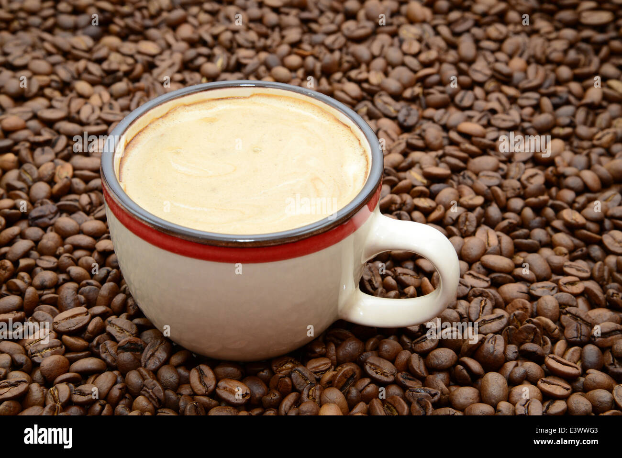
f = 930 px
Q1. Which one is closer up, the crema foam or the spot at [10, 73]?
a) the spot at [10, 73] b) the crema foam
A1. b) the crema foam

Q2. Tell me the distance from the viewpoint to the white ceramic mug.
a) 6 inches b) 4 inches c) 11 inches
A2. c) 11 inches

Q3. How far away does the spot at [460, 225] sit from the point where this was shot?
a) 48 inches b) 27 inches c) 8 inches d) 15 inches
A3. d) 15 inches

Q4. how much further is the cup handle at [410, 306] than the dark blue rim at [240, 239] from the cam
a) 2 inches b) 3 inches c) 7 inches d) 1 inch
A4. a) 2 inches

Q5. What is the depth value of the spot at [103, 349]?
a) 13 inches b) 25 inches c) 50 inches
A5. a) 13 inches

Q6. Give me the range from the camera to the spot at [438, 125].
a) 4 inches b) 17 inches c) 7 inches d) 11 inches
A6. b) 17 inches

